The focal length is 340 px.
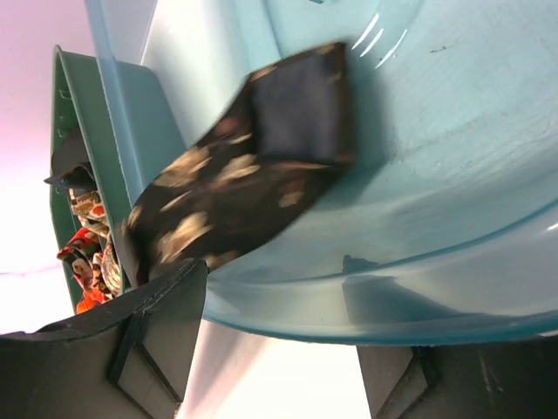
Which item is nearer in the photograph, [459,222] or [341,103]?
[459,222]

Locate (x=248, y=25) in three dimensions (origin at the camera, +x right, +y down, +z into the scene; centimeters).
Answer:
(-1.8, -11.6, 21.7)

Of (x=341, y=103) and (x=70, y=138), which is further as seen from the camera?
(x=70, y=138)

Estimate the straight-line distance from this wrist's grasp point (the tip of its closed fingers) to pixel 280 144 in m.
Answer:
0.056

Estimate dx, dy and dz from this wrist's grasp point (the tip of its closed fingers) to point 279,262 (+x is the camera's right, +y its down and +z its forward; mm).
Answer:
(4, 12, 46)

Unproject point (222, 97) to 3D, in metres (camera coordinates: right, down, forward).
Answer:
(-0.040, -0.081, 0.250)

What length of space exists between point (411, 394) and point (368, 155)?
4.25 inches

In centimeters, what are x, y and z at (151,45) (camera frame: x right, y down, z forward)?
(-12.9, -16.6, 34.9)

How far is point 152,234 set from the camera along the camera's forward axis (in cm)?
17.3

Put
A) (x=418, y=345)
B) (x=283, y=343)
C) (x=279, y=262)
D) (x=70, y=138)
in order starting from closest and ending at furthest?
(x=418, y=345)
(x=279, y=262)
(x=283, y=343)
(x=70, y=138)

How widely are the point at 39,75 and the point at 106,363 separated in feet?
1.345

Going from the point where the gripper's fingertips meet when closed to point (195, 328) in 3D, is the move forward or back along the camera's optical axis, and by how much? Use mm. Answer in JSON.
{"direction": "back", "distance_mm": 21}

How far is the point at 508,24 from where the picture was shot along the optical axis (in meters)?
0.111

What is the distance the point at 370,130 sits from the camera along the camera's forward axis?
0.519 feet

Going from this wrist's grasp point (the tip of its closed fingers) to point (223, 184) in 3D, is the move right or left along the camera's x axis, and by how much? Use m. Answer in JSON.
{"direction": "left", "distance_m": 0.023}

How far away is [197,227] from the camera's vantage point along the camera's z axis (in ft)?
0.531

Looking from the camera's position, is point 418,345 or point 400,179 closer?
point 418,345

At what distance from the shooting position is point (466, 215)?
0.427 ft

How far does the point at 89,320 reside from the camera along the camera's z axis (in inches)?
3.00

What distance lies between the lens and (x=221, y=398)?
1.081 ft

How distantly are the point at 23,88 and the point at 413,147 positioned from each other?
41.5cm

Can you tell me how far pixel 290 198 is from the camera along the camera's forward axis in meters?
0.157

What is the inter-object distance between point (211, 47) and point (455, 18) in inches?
7.21

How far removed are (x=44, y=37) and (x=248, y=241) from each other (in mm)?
330

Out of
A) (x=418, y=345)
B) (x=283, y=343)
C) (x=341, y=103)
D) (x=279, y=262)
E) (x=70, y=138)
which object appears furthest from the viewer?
(x=70, y=138)

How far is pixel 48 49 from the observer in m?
0.343

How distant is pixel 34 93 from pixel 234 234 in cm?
36.4
